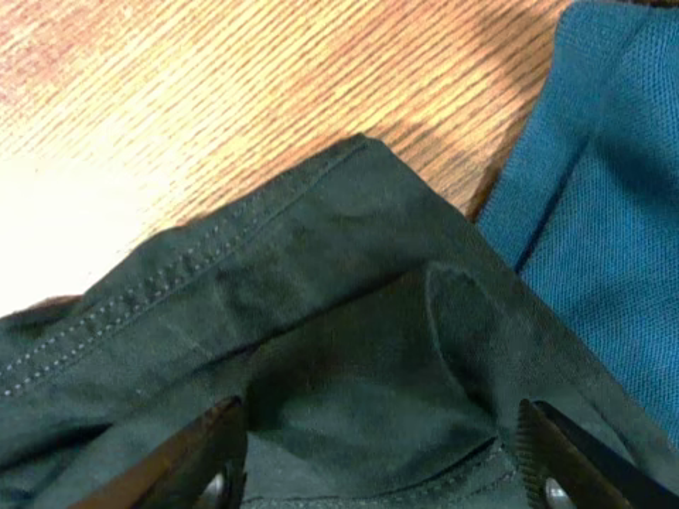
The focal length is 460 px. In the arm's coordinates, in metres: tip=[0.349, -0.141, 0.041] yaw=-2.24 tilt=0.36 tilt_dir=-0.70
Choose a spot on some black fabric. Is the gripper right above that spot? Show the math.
Black fabric: at (328, 304)
Going straight down, the gripper lands at: (390, 393)
Offset right in the picture: about -0.016 m
Offset up in the picture: about 0.019 m
Picture right, in the arm's axes = (cos(yaw), sin(yaw)) = (cos(-2.24), sin(-2.24)) = (-0.620, -0.784)
Picture up, in the arm's axes = (-sin(yaw), cos(yaw)) = (0.784, -0.620)
Move = offset right * picture right + offset up * picture up = -0.016 * (-0.620, -0.784) + 0.019 * (0.784, -0.620) = (0.025, 0.001) m
Goal = tip + move = (0.349, -0.141) + (0.025, 0.001) = (0.374, -0.140) m
Length of the move = sqrt(0.025^2 + 0.001^2) = 0.025 m
Lined up (within 0.02 m)? 0.025 >= 0.02, so no
